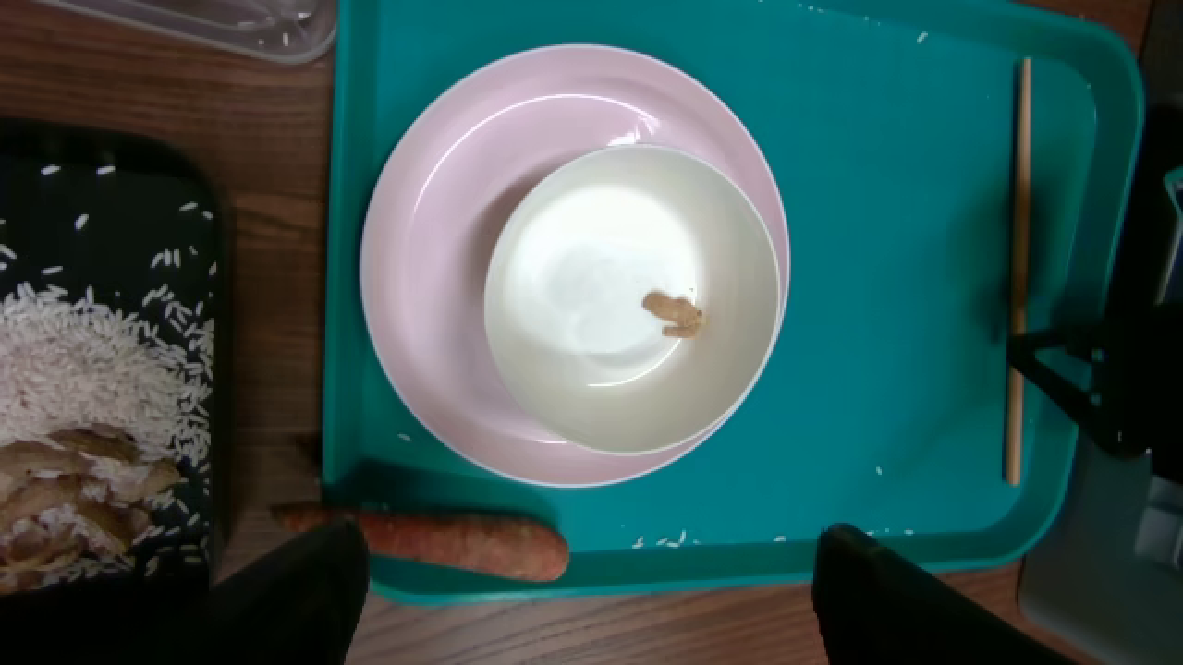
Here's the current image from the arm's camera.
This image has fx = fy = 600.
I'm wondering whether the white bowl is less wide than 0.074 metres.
no
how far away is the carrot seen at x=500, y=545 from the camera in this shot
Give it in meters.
0.257
